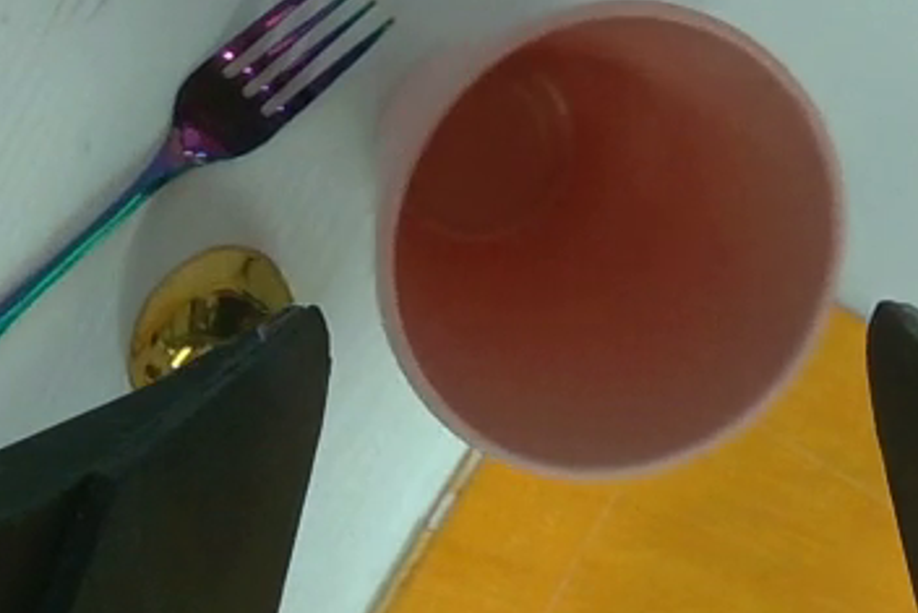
Q: Splitting the image down the middle and listing items per half, on which half's list, left or right, does the cup appear?
A: right
Q: Assuming x increases rightward, does the cup have a smaller x-coordinate than the image's centre pixel?
A: no
